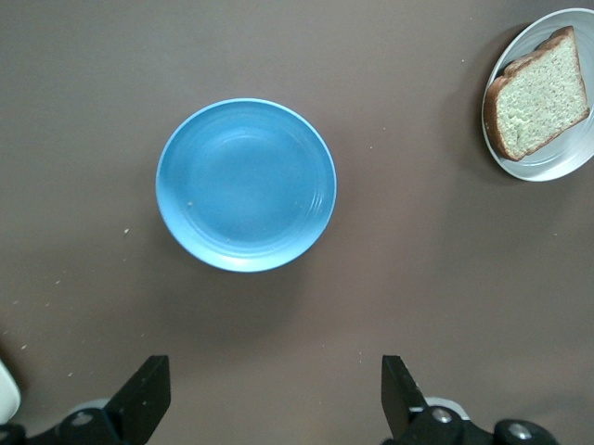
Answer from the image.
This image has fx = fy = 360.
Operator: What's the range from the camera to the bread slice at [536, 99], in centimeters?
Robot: Depth: 41.7 cm.
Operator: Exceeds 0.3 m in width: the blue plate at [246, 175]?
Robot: No.
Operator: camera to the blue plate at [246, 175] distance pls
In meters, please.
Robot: Roughly 0.413 m from the viewpoint.
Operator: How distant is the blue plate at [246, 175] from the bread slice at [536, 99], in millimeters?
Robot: Just about 350 mm.
